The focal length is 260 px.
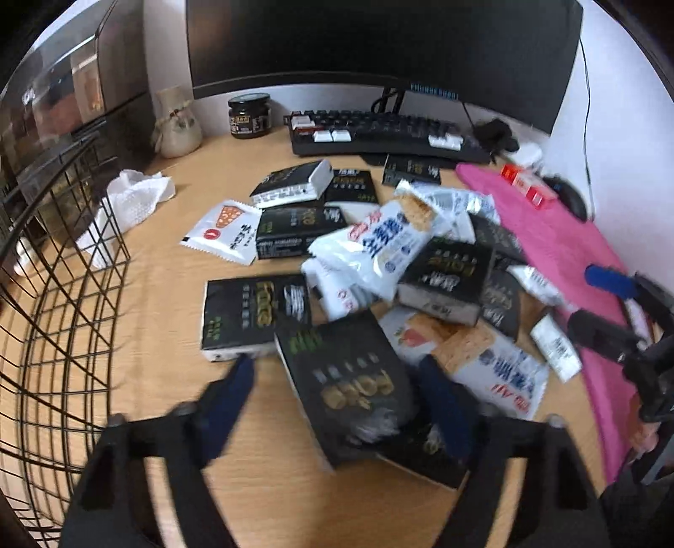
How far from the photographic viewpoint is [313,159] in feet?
0.933

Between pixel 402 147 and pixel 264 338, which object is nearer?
pixel 264 338

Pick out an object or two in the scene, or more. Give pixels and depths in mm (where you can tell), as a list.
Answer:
- wooden desk (169, 295): 159 mm
- black Face tissue pack (350, 384): 100 mm
- wire basket (51, 321)

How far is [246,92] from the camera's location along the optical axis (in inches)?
12.08

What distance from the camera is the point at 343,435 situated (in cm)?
8.9

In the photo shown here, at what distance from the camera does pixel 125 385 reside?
117 mm

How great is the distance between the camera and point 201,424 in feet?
0.206

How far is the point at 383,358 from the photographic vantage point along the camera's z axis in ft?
0.354

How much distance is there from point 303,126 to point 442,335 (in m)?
0.301

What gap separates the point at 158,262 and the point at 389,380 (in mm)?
193

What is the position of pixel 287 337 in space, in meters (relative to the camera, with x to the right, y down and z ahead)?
(-0.020, 0.022, 0.112)

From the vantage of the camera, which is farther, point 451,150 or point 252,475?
point 451,150

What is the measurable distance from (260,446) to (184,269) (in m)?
0.139

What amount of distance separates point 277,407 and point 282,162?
26.5 centimetres

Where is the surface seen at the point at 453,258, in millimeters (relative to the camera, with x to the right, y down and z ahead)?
(72, -17, 144)

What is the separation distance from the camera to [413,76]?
211 millimetres

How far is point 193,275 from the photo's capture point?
172 millimetres

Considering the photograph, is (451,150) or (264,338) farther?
(451,150)
